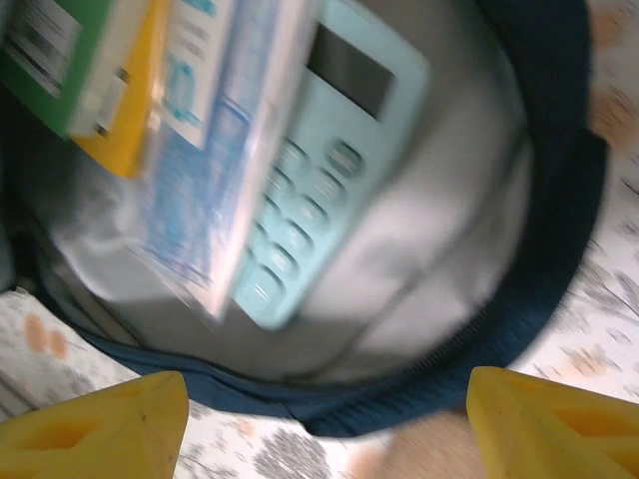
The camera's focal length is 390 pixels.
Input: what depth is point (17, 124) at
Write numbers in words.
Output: Two hundred fifty millimetres
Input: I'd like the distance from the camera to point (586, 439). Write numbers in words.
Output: Sixty millimetres
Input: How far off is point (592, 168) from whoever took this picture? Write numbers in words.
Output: One hundred twenty-eight millimetres
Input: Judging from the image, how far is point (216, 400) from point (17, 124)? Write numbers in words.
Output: Two hundred twenty-one millimetres
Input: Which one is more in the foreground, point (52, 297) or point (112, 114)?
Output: Point (112, 114)
